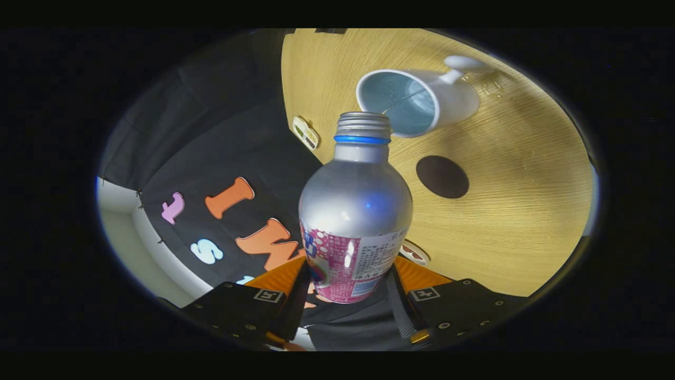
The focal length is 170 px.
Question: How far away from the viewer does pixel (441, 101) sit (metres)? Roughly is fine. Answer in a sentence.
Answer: Its depth is about 0.08 meters.

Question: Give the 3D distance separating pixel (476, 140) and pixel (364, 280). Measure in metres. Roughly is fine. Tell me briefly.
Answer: Roughly 0.18 meters.

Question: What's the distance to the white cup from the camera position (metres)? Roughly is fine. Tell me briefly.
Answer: 0.14 meters or so.

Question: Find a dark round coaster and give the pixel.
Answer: (442, 177)

